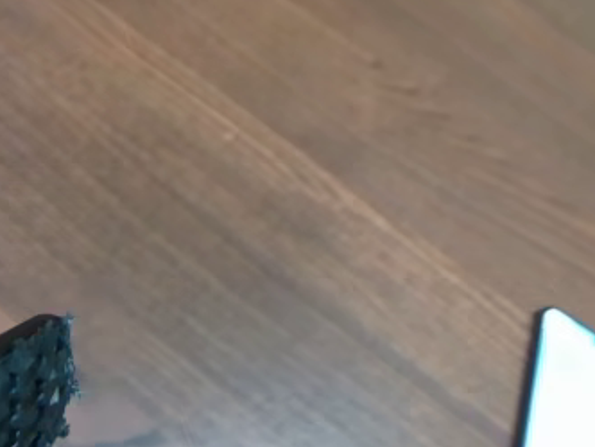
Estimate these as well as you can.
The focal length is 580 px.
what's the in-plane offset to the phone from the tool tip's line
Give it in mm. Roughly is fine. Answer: 124 millimeters to the right, 193 millimeters down
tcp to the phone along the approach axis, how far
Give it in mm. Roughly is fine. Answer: 143 millimeters
